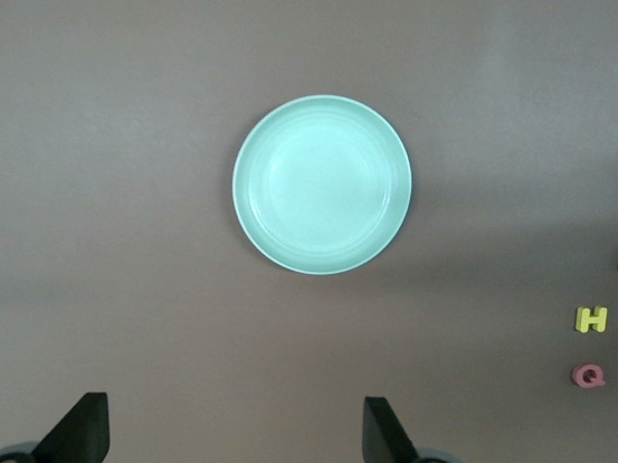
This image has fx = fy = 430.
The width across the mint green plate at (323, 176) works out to 19.9 centimetres.
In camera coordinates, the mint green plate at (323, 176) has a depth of 50.4 centimetres.
